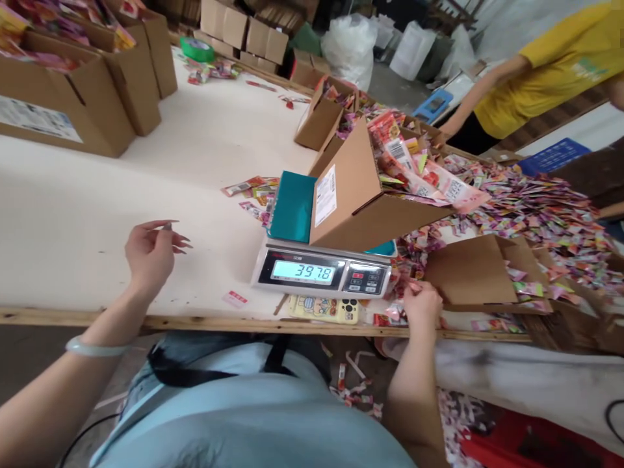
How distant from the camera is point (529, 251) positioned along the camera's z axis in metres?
0.478

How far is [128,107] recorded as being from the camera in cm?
41.0

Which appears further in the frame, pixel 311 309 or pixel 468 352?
pixel 468 352

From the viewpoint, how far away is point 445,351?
0.761 metres

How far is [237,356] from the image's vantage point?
32.7cm

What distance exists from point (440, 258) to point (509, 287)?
156 millimetres

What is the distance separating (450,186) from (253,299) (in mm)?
382

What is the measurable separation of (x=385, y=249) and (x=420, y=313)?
171 millimetres

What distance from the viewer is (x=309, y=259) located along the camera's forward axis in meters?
0.383

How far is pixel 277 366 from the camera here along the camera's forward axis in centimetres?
32.0

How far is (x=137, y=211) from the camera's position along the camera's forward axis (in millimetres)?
407

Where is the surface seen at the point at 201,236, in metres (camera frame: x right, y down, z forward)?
(-0.230, 0.007, 0.431)

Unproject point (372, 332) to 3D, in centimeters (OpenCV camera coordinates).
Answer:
(11.6, 25.2, 40.5)

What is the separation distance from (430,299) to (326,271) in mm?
222

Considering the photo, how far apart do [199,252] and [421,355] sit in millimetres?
476

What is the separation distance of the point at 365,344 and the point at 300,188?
1.127 metres

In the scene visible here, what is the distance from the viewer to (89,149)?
15.73 inches

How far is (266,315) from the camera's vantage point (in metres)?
0.384

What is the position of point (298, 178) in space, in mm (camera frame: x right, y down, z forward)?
(-28, -155, 436)
